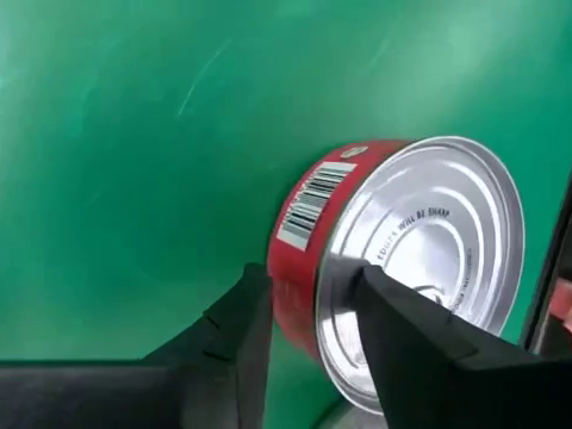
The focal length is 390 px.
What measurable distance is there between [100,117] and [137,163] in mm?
14

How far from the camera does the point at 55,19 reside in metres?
0.08

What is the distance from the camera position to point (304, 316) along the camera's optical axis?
3.95 inches

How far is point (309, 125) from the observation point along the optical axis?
122 millimetres

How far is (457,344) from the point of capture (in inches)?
2.43

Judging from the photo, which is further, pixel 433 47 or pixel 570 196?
pixel 570 196

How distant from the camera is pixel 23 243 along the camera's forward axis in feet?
0.28

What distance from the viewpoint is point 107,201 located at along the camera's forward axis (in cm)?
9.5

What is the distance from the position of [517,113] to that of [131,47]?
16.7 centimetres

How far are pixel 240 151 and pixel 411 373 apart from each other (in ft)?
0.23

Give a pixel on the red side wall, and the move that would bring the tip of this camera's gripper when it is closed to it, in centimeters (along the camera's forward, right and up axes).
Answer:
(291, 280), offset (-0.5, -0.6, 0.2)

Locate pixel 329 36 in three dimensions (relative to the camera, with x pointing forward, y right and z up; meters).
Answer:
(0.119, 0.013, 0.055)

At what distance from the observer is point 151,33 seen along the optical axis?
9.3 centimetres

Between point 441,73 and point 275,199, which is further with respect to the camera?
point 441,73

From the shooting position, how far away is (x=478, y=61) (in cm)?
15.8

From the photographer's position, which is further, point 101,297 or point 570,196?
point 570,196

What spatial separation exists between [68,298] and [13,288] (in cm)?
1.2

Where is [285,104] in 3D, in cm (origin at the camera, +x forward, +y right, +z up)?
(11.6, 0.0, 3.3)
